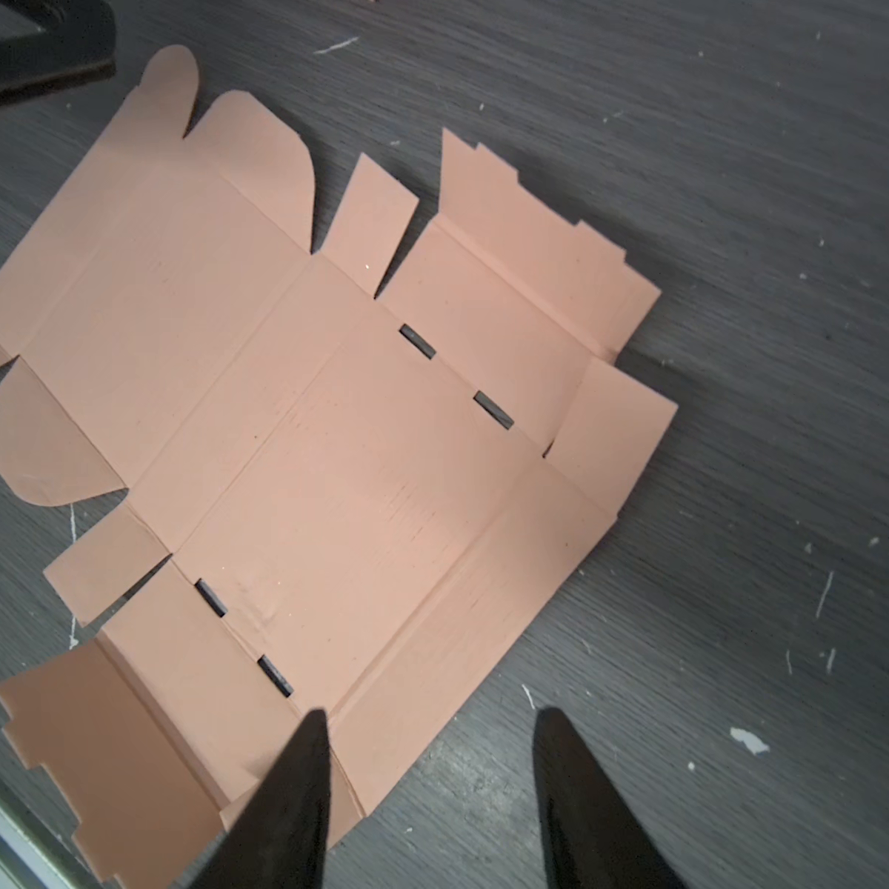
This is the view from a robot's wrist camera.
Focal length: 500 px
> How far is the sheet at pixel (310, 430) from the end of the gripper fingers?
Approx. 156 mm.
